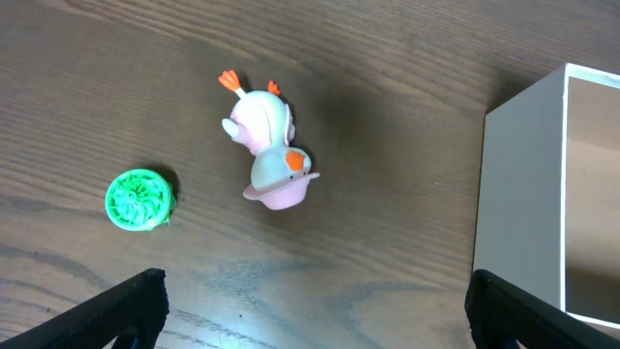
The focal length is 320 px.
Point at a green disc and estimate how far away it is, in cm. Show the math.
Location: (139, 199)
Endpoints: (140, 169), (140, 230)
Apparent size = 230 − 169 = 61 px
Actual size ≈ 5.1 cm
Depth = focal length × actual size ÷ apparent size = 320 × 5.1 ÷ 61 = 26.8 cm
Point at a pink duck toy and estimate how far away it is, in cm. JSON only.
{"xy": [268, 160], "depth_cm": 25.4}
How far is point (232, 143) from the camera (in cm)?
30.5
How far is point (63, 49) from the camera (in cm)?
31.0
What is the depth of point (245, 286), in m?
0.28
